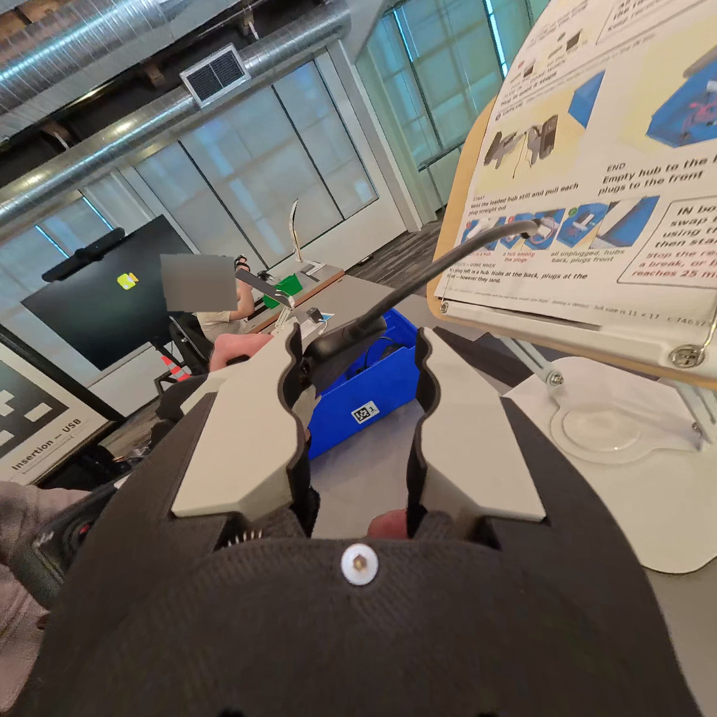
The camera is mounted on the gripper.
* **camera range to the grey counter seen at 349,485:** 0.4 meters.
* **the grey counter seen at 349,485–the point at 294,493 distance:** 0.4 meters.
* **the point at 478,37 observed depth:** 4.7 meters.
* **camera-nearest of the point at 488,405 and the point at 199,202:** The point at 488,405.
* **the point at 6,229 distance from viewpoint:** 3.7 meters.
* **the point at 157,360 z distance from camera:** 4.4 meters.
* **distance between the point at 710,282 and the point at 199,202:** 5.5 meters.
